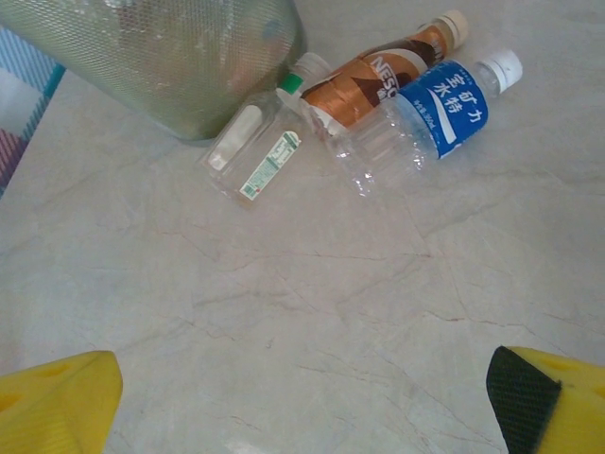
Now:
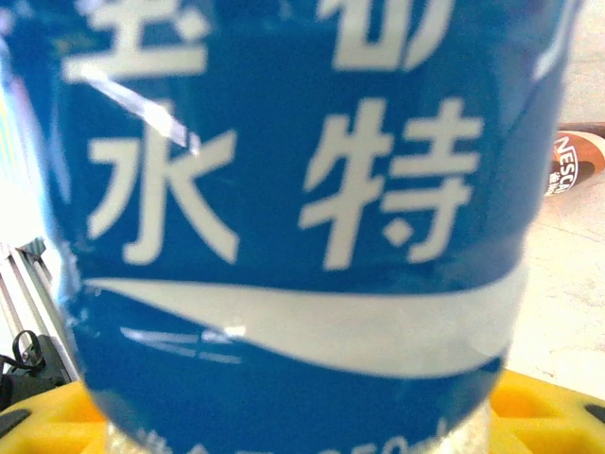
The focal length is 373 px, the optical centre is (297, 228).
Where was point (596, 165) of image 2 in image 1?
[411, 73]
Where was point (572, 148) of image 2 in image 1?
[387, 65]
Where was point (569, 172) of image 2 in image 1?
[391, 86]
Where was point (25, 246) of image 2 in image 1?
out of view
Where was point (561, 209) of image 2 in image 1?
hidden
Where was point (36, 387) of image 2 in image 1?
out of view
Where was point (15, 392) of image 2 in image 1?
out of view
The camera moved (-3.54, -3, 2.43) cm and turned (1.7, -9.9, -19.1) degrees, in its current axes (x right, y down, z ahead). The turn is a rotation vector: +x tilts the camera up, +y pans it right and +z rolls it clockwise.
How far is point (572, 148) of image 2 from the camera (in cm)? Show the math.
Match in image 1: (387, 65)
Lens distortion: small
Corrected for the turn = (387, 65) rotated by (-1.7, 9.9, 19.1) degrees = (507, 118)
Disparity in x = 507 − 572 = -65 px
Pixels from centre = 507 − 297 = 210 px
Depth = (focal length × move right − pixels from centre × move ahead) / disparity = (373 × (-3.54) − 210 × 2.43) / (-65) = (-1320.42 − 510.3) / (-65) = -1830.72 / (-65) = 28.2 cm
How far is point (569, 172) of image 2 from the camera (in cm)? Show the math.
Match in image 1: (391, 86)
Lens distortion: small
Corrected for the turn = (391, 86) rotated by (-1.7, 9.9, 19.1) degrees = (504, 141)
Disparity in x = 504 − 569 = -65 px
Pixels from centre = 504 − 297 = 207 px
Depth = (focal length × move right − pixels from centre × move ahead) / disparity = (373 × (-3.54) − 207 × 2.43) / (-65) = (-1320.42 − 503.01) / (-65) = -1823.43 / (-65) = 28.1 cm
